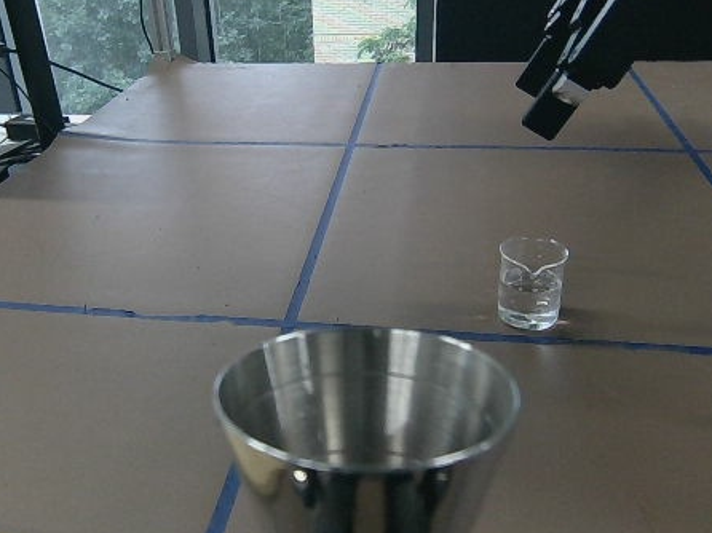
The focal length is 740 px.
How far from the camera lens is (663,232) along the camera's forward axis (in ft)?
2.36

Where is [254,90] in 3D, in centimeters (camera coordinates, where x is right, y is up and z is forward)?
(-15.9, 27.8, 115.2)

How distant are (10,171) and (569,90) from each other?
0.83 m

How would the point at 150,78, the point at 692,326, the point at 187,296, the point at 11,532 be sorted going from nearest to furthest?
the point at 11,532 < the point at 692,326 < the point at 187,296 < the point at 150,78

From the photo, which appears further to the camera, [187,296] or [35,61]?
[35,61]

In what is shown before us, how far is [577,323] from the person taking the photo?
58.9 centimetres

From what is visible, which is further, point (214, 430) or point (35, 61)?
point (35, 61)

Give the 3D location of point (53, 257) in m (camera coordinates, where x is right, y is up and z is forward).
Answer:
(-0.289, 0.008, 0.692)

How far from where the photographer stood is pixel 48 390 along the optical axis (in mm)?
521

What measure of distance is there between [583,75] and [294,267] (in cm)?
33.6

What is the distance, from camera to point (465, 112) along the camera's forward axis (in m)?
1.03

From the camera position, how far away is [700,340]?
1.859ft

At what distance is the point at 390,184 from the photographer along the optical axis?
82.7cm

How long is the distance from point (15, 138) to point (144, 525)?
0.98m

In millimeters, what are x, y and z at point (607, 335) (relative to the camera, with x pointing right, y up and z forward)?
(188, -52, 574)

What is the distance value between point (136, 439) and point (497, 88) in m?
0.83

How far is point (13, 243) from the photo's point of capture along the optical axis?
719 mm

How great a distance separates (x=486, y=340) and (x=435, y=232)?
18.2cm

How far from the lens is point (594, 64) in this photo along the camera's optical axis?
0.40 meters

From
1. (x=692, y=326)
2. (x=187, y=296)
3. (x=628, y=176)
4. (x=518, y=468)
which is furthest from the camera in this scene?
(x=628, y=176)

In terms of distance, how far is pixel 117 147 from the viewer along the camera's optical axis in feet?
3.10

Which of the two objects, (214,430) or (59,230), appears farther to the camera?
(59,230)

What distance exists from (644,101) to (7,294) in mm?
857
